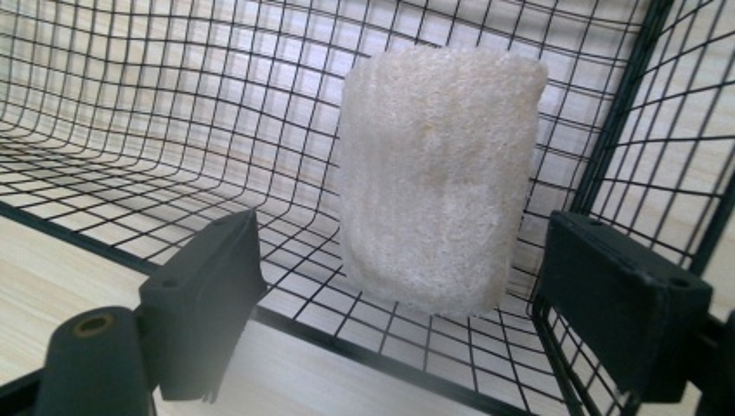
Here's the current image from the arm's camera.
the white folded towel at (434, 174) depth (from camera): 107 millimetres.
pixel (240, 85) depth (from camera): 187 millimetres.
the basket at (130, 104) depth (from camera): 206 millimetres.
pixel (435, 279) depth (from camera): 111 millimetres.
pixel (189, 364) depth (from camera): 66 millimetres.
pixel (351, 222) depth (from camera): 123 millimetres.
